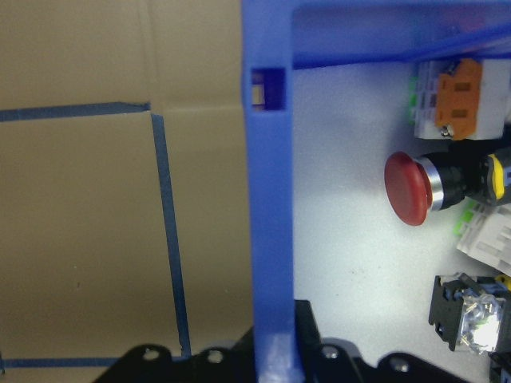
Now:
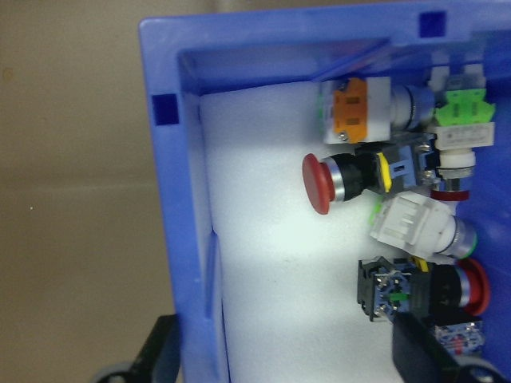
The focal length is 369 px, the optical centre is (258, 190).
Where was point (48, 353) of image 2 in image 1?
out of view
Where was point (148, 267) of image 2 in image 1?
out of view
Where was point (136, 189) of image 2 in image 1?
out of view
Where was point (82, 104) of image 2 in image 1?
out of view
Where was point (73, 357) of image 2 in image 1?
out of view
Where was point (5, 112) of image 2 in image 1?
out of view
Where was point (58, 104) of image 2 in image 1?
out of view
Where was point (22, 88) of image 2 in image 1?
out of view
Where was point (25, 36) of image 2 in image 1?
out of view
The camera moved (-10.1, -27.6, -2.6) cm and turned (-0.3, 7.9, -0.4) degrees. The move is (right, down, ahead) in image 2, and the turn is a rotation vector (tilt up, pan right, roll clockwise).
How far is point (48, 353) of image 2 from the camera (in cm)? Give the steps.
In image 1: out of view, so can't triangulate
Estimated depth ≈ 25.9 cm
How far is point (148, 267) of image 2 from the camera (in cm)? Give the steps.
In image 1: out of view, so can't triangulate
Estimated depth ≈ 25.2 cm
